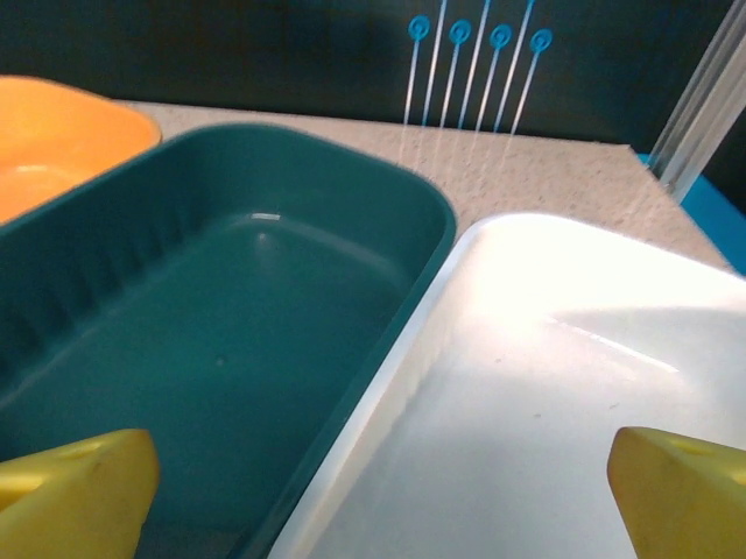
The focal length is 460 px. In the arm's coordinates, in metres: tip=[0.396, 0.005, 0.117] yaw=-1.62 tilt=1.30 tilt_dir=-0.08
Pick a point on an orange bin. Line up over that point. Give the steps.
Orange bin: at (65, 134)
Where the gripper would land: below the image
Error right in the image ≈ -0.207 m
Error up in the image ≈ 0.251 m
Image right, in the arm's axes = (cos(yaw), sin(yaw)) = (cos(-1.62), sin(-1.62)) = (-0.049, -0.999)
Image up, in the arm's axes = (-sin(yaw), cos(yaw)) = (0.999, -0.049)
Move = error right × image right + error up × image up = -0.207 × (-0.049, -0.999) + 0.251 × (0.999, -0.049) = (0.261, 0.194) m
Target = tip + move = (0.396, 0.005) + (0.261, 0.194) = (0.657, 0.199) m
Length of the move = √(0.261² + 0.194²) = 0.325 m
Lined up already (within 0.02 m)? 0.325 ≥ 0.02, so no
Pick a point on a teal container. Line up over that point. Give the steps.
Teal container: at (213, 297)
Where the gripper would land: below the image
Error right in the image ≈ -0.082 m
Error up in the image ≈ 0.138 m
Image right, in the arm's axes = (cos(yaw), sin(yaw)) = (cos(-1.62), sin(-1.62)) = (-0.049, -0.999)
Image up, in the arm's axes = (-sin(yaw), cos(yaw)) = (0.999, -0.049)
Move = error right × image right + error up × image up = -0.082 × (-0.049, -0.999) + 0.138 × (0.999, -0.049) = (0.142, 0.075) m
Target = tip + move = (0.396, 0.005) + (0.142, 0.075) = (0.538, 0.080) m
Length of the move = √(0.142² + 0.075²) = 0.161 m
Lined up already (within 0.02 m)? 0.161 ≥ 0.02, so no
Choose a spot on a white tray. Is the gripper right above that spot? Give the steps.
White tray: at (557, 332)
Where the gripper would land: below the image
Error right in the image ≈ 0.113 m
Error up in the image ≈ 0.129 m
Image right, in the arm's axes = (cos(yaw), sin(yaw)) = (cos(-1.62), sin(-1.62)) = (-0.049, -0.999)
Image up, in the arm's axes = (-sin(yaw), cos(yaw)) = (0.999, -0.049)
Move = error right × image right + error up × image up = 0.113 × (-0.049, -0.999) + 0.129 × (0.999, -0.049) = (0.123, -0.119) m
Target = tip + move = (0.396, 0.005) + (0.123, -0.119) = (0.519, -0.114) m
Length of the move = √(0.123² + (-0.119)²) = 0.171 m
Lined up (within 0.02 m)? 0.171 ≥ 0.02, so no
